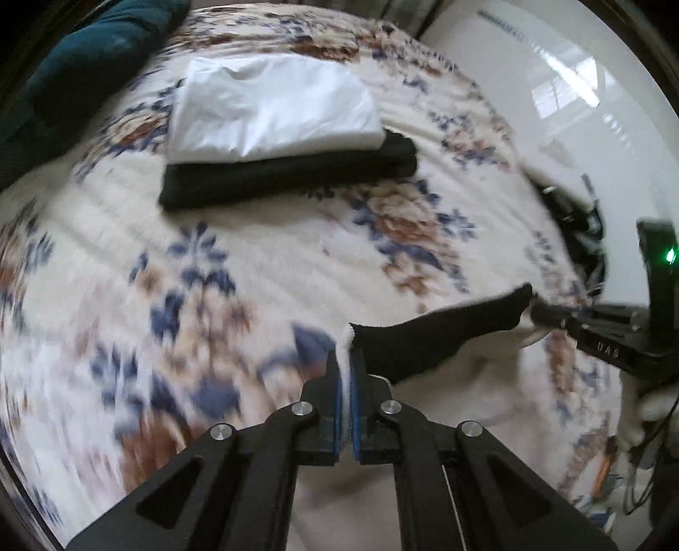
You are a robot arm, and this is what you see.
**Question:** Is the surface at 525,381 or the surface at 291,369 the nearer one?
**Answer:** surface at 291,369

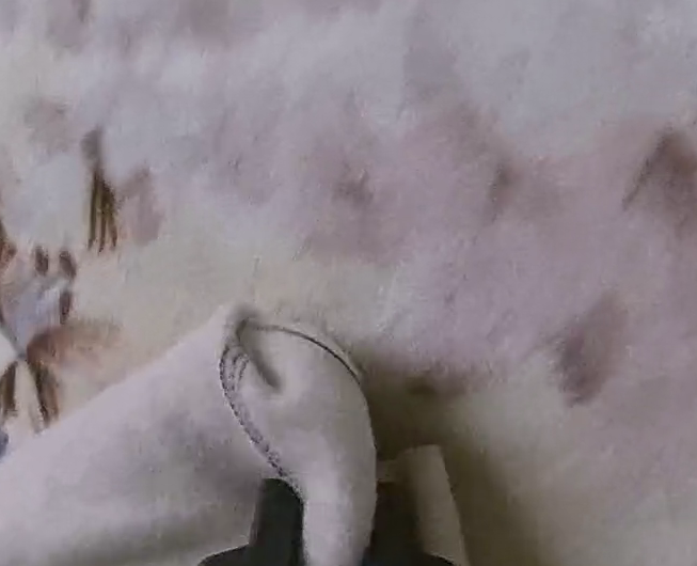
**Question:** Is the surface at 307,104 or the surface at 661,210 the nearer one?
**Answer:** surface at 661,210

